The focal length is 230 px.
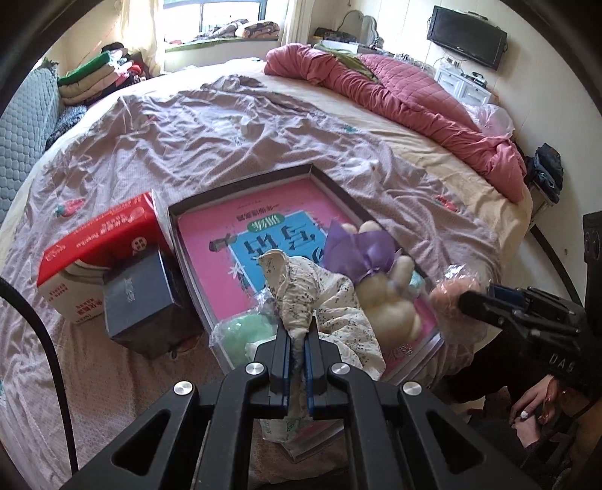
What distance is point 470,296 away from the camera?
132 millimetres

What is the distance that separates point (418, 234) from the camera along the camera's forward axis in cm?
31.4

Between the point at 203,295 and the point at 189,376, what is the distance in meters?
0.085

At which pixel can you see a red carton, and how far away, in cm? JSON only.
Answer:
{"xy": [102, 241], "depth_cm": 16.3}

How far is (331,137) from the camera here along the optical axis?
0.458 metres

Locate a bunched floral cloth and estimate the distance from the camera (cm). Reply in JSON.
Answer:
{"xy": [301, 287], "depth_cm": 12.7}

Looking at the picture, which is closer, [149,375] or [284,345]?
[284,345]

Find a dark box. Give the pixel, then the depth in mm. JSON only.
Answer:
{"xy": [143, 302], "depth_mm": 158}

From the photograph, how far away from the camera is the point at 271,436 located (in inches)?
4.88

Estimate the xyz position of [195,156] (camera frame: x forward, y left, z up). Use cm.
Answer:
(37.7, 19.9, 20.5)

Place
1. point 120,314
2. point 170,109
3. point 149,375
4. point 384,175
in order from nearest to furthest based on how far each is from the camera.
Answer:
1. point 120,314
2. point 149,375
3. point 384,175
4. point 170,109

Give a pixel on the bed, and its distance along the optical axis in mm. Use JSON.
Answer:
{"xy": [188, 124], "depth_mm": 456}

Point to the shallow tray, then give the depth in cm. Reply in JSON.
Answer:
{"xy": [241, 189], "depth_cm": 30.5}

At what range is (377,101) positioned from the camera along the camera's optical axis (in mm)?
645

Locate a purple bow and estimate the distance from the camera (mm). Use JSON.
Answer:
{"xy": [360, 254], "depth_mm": 161}

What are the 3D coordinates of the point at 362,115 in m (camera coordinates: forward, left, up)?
(0.633, -0.212, 0.490)

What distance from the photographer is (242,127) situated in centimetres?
45.6

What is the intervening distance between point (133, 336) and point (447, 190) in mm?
550

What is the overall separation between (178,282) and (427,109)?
34.00 inches

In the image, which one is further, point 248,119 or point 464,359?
point 248,119

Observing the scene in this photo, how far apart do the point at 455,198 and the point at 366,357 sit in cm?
42.1

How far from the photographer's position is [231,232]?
0.274 m

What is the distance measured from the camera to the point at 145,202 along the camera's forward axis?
197 millimetres
